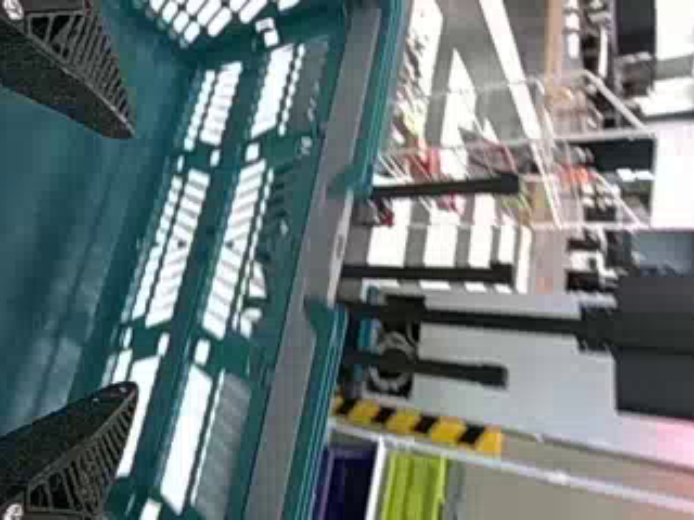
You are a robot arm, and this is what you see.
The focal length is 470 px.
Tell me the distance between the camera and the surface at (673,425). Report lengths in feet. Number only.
5.3
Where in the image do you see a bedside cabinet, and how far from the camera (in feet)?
Not visible
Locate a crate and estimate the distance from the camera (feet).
(22,269), 1.2 ft
